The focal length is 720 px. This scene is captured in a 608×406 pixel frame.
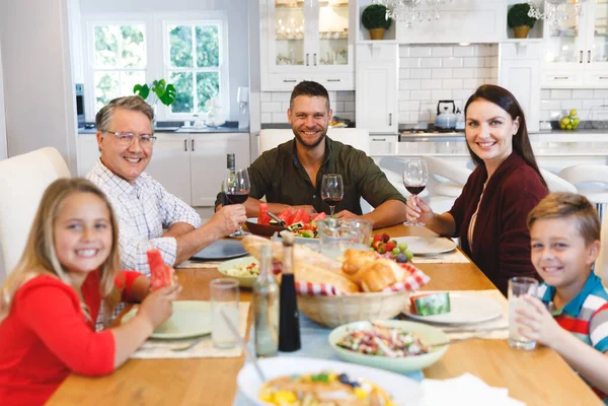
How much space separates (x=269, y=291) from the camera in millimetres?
1364

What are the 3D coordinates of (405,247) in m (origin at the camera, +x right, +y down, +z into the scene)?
(0.30, 0.13, 2.11)

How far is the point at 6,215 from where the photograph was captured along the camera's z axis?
2.13 meters

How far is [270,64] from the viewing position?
6.71m

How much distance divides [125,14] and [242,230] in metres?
5.39

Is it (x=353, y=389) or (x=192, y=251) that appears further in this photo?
(x=192, y=251)

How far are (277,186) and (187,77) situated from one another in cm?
467

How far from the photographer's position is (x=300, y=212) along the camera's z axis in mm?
2584

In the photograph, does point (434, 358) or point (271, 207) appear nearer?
point (434, 358)

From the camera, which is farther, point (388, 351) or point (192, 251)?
point (192, 251)

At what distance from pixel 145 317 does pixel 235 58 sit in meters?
6.23

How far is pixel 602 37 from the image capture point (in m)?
6.86

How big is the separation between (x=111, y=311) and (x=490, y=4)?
5677 millimetres

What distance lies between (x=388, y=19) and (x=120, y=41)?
9.43ft

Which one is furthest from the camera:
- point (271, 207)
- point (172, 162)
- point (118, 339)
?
point (172, 162)

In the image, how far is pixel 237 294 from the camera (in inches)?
57.1

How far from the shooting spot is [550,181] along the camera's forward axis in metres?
3.38

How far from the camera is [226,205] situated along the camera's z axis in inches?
94.5

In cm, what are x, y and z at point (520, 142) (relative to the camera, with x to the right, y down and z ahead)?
(74, -21, 247)

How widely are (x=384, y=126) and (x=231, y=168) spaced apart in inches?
181

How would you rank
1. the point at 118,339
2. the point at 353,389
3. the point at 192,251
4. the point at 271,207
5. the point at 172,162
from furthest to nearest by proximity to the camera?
the point at 172,162, the point at 271,207, the point at 192,251, the point at 118,339, the point at 353,389

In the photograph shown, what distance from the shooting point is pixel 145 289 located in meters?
1.77

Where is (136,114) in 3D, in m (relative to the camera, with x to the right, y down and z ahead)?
(-0.53, -0.28, 2.28)
